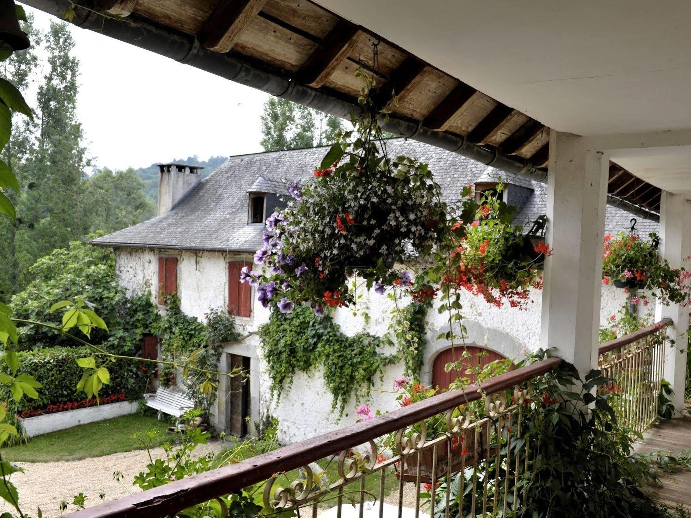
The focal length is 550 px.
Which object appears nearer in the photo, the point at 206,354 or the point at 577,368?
the point at 577,368

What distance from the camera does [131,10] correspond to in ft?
4.74

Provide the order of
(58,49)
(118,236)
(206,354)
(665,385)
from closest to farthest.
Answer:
(665,385)
(206,354)
(118,236)
(58,49)

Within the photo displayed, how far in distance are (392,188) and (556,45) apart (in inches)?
28.0

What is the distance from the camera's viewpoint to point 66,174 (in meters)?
20.1

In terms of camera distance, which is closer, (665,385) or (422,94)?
(422,94)

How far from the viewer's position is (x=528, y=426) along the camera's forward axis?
258 cm

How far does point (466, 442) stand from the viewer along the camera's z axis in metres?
2.24

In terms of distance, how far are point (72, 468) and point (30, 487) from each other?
2.83ft

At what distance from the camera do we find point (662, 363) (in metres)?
4.92

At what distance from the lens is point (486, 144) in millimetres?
3098

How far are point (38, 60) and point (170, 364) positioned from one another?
22169 mm

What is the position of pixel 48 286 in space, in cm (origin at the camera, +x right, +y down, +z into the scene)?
(-704, 65, 1320)

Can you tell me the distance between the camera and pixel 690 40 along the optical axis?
1.54m

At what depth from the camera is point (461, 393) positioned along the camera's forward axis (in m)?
2.02

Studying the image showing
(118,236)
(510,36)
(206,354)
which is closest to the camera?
(510,36)

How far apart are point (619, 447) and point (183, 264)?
34.6 ft

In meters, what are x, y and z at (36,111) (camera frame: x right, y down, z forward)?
(-11.00, -5.25, 19.81)

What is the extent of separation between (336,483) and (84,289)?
44.2 feet

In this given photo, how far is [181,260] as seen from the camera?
12.4 meters

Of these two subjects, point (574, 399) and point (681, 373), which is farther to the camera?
point (681, 373)

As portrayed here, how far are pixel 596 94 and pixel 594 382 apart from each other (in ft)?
4.58

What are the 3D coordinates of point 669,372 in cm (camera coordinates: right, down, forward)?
(300, 105, 508)
